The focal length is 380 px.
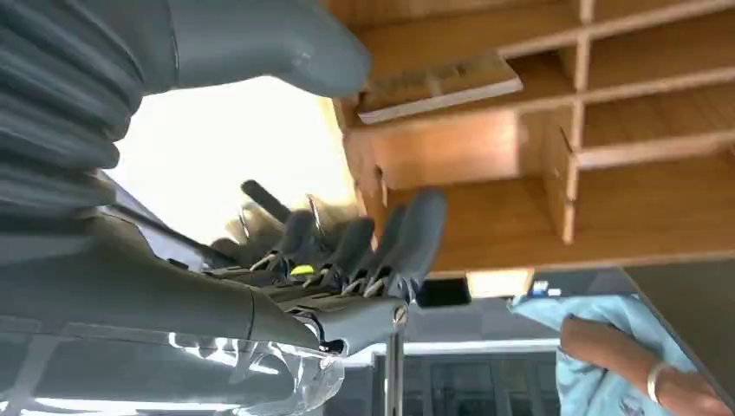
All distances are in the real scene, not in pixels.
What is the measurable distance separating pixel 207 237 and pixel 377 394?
3.569 m

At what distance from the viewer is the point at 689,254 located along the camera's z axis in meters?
0.183

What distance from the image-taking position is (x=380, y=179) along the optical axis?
24.3 centimetres

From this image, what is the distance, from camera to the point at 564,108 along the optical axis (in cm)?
17.1

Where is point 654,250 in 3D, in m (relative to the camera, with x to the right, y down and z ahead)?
(0.145, 0.020, 0.187)

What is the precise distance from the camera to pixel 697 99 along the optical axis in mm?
174

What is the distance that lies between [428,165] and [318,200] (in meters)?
0.177

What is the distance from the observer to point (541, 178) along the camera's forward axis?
0.751 ft

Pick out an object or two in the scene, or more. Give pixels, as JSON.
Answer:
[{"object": "card", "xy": [442, 82]}]

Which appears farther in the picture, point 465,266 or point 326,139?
point 326,139

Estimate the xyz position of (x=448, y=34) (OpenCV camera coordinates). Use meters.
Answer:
(0.036, -0.080, 0.168)

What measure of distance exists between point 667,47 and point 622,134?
0.039 m

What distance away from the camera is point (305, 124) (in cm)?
31.0

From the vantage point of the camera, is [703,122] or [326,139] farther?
[326,139]

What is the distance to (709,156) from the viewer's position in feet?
0.698

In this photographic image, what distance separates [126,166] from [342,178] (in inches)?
8.11

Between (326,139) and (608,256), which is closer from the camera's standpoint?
(608,256)

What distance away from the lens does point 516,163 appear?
0.755 ft
